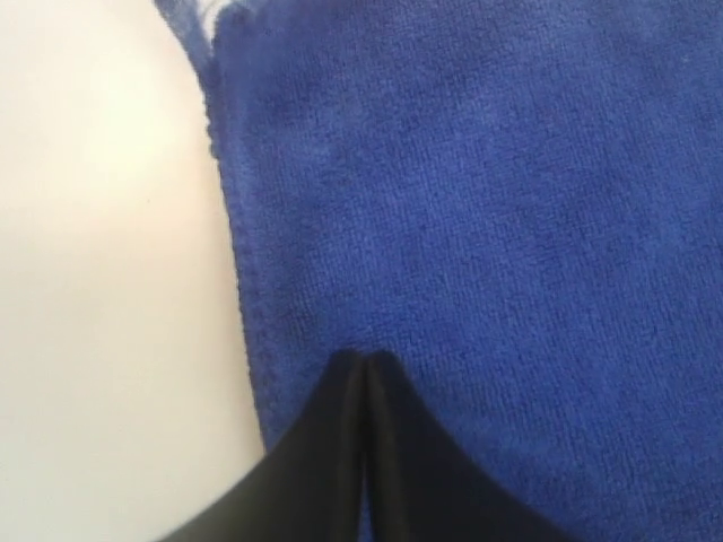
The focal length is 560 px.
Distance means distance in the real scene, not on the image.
Operator: Any idea how far pixel (362, 365) is from pixel (355, 209)? Reply in plain English.
Robot: I'd say 37 millimeters.
Operator: Is pixel (362, 365) more than 70 millimeters from where the picture was taken?
Robot: Yes.
Operator: How far into the scene is pixel (440, 114), counting from the camera? Reply in plain English.
Robot: Close to 131 millimeters.
Operator: How far back from the lens is pixel (574, 304)? Reply in plain English.
Robot: I'd estimate 125 millimeters.
Operator: how far is pixel (398, 241) from pixel (574, 304) in real life
Reply in plain English.
Robot: They're about 42 millimeters apart.
Operator: What's the depth to pixel (149, 279)? Reply in plain English.
Robot: Looks like 130 millimeters.
Operator: How far off is pixel (355, 209) from whoever took this picture? Reply in plain English.
Robot: The depth is 127 millimeters.
